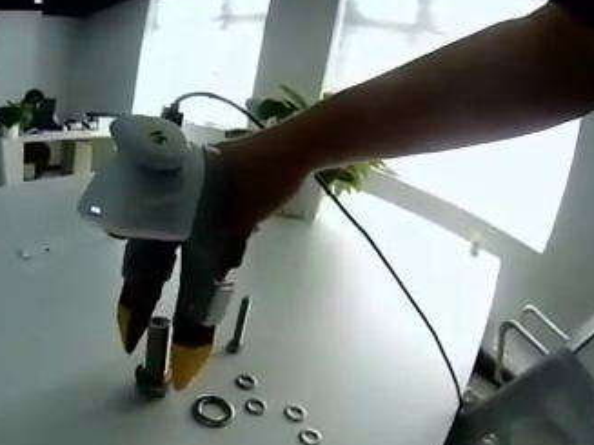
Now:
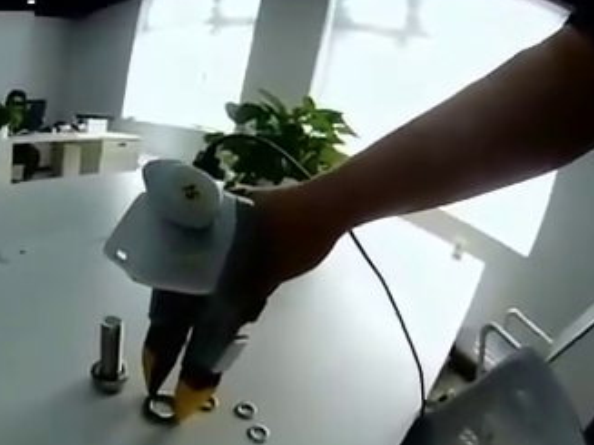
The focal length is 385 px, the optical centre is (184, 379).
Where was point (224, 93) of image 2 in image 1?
[235, 90]
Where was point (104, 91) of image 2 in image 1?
[114, 89]
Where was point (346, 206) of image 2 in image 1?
moved
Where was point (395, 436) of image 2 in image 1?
[437, 436]
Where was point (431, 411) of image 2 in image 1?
[465, 412]
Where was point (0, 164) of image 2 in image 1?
[12, 162]
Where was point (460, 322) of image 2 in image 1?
[485, 320]
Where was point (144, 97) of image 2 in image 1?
[155, 94]
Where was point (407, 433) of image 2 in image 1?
[448, 433]
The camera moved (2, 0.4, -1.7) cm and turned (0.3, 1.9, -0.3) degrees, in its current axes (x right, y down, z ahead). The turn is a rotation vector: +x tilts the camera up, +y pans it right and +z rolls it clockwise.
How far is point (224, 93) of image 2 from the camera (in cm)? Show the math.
In image 1: (235, 90)
Lens distortion: too large to triangulate
Depth by eye ≈ 271.5 cm
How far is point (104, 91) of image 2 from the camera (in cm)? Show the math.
In image 1: (114, 89)
Lens distortion: too large to triangulate
Depth by eye ≈ 351.7 cm
